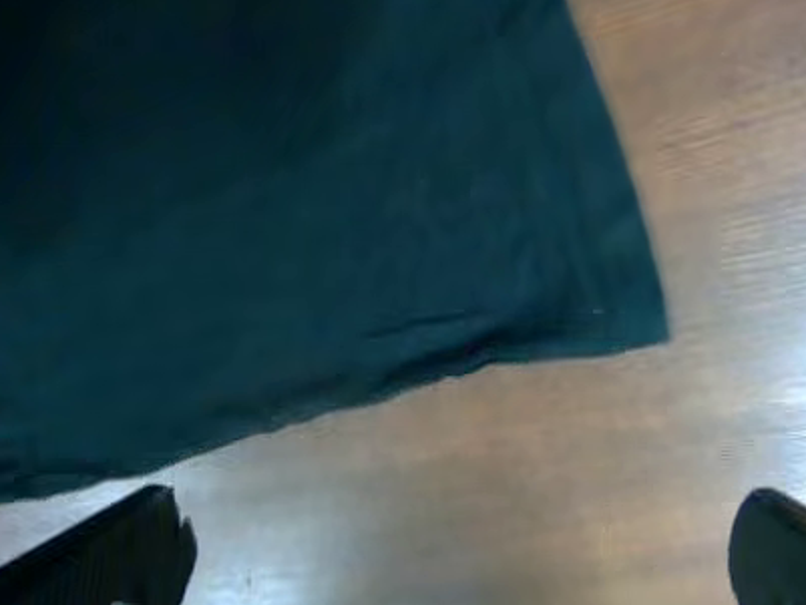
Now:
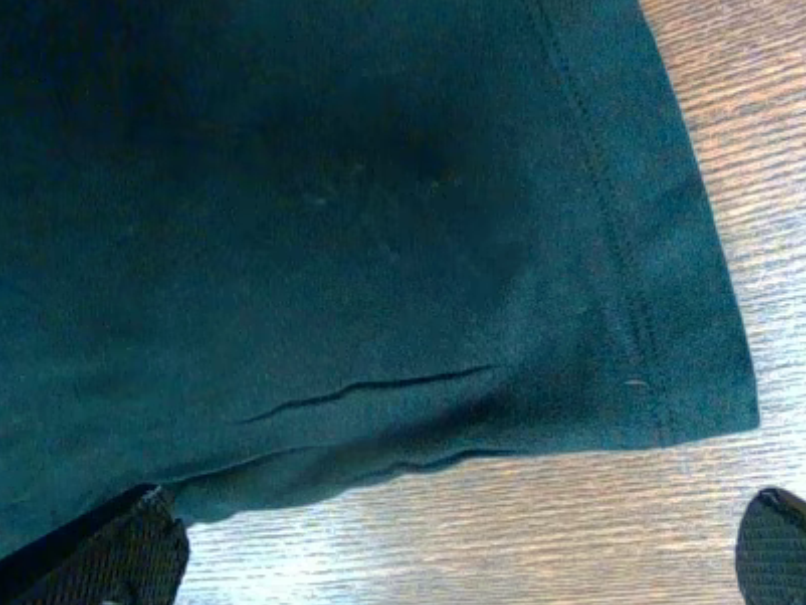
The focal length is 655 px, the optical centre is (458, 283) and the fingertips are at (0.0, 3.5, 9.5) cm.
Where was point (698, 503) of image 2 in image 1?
[637, 394]
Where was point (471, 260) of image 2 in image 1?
[494, 240]
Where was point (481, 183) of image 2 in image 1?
[502, 193]
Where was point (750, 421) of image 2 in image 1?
[668, 337]
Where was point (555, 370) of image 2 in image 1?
[547, 307]
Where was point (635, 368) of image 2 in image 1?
[597, 304]
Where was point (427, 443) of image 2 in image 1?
[460, 357]
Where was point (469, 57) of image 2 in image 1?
[497, 115]
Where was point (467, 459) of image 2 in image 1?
[488, 366]
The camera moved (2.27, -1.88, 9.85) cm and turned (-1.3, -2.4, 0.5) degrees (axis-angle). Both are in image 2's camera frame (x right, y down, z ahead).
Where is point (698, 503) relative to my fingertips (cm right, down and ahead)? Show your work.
In image 1: (637, 394)
Lens distortion: small
With the camera's turn undone = (637, 394) rotated by (1.3, 2.4, -0.5) degrees = (667, 378)
Disparity in y = 378 - 503 = -125 px
Pixels from centre = 378 - 283 = 95 px
Depth = (focal length * move down - pixels from centre * move ahead) / disparity = (655 * (-1.88) - 95 * 9.85) / (-125) = (-1231.4 - 935.75) / (-125) = -2167.15 / (-125) = 17.3 cm
Right of the camera = (x - centre x) * depth / focal length = (698 - 458) * 17.3 / 655 = 6.3 cm
Down from the camera = (y - centre y) * depth / focal length = (503 - 283) * 17.3 / 655 = 5.8 cm
From the fingertips = (right, down, depth) - fingertips = (6.3, 5.8, 17.3) - (0.0, 3.5, 9.5) = (6.3, 2.3, 7.8) cm
Between the fingers? no
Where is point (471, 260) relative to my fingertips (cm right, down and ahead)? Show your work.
In image 1: (494, 240)
Lens distortion: small
With the camera's turn undone = (494, 240) rotated by (1.3, 2.4, -0.5) degrees = (521, 224)
Disparity in x = 521 - 471 = 50 px
Pixels from centre = 521 - 458 = 63 px
Depth = (focal length * move right - pixels from centre * move ahead) / disparity = (655 * 2.27 - 63 * 9.85) / 50 = (1486.85 - 620.55) / 50 = 866.3 / 50 = 17.3 cm
Right of the camera = (x - centre x) * depth / focal length = (471 - 458) * 17.3 / 655 = 0.3 cm
Down from the camera = (y - centre y) * depth / focal length = (260 - 283) * 17.3 / 655 = -0.6 cm
From the fingertips = (right, down, depth) - fingertips = (0.3, -0.6, 17.3) - (0.0, 3.5, 9.5) = (0.3, -4.1, 7.8) cm
Between the fingers? no
